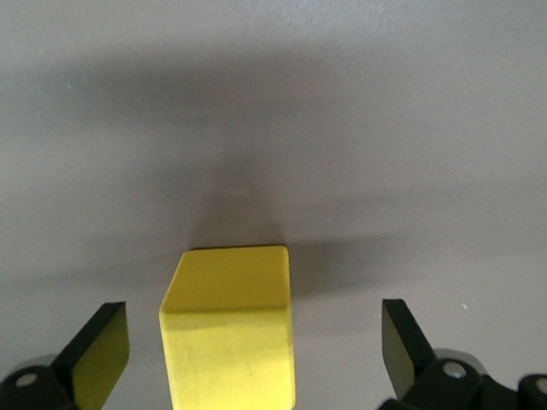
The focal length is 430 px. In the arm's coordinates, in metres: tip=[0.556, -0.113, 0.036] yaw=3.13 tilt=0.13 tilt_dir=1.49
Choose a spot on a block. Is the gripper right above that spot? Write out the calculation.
Block: pixel (228, 343)
Spot straight below the gripper: (255, 305)
Error right in the picture: about -0.010 m
Error up in the picture: about -0.014 m
Picture right, in the arm's axes = (cos(yaw), sin(yaw)) = (cos(3.13), sin(3.13)) = (-1.000, 0.012)
Picture up, in the arm's axes = (-sin(yaw), cos(yaw)) = (-0.012, -1.000)
Move = error right * picture right + error up * picture up = -0.010 * (-1.000, 0.012) + (-0.014) * (-0.012, -1.000) = (0.010, 0.014) m
Goal = tip + move = (0.556, -0.113) + (0.010, 0.014) = (0.566, -0.099) m
Length of the move = sqrt(0.010^2 + 0.014^2) = 0.017 m
Lined up (within 0.02 m)? 0.017 < 0.02, so yes
